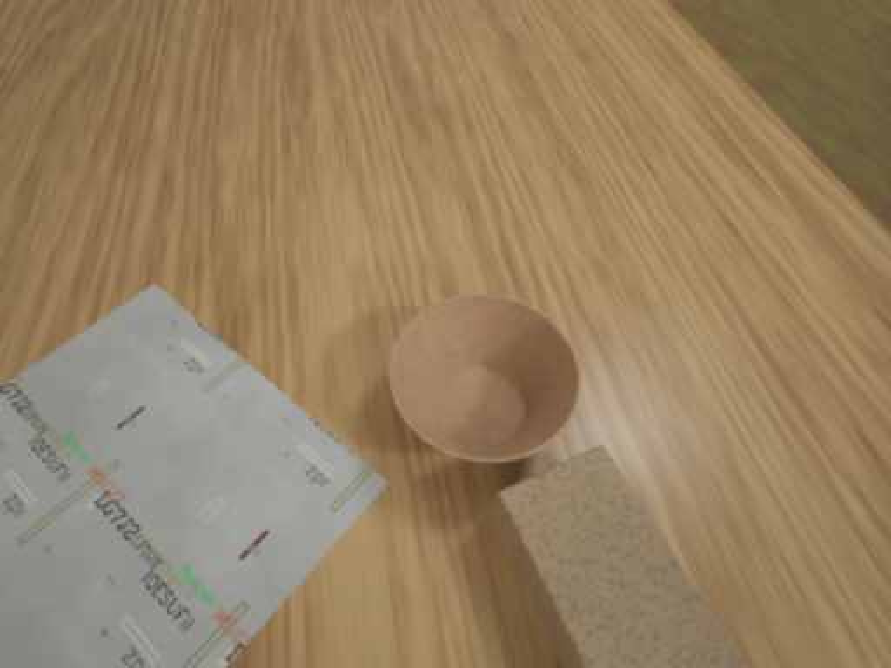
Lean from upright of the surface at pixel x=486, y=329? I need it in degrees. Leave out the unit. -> 28
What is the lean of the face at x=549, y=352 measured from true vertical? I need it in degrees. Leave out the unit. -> 27
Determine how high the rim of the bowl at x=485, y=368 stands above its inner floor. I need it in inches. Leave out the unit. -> 1.6
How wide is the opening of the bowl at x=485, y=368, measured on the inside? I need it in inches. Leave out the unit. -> 3.7
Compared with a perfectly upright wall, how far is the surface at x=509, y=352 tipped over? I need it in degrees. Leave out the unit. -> 29
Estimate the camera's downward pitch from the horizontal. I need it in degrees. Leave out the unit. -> 56
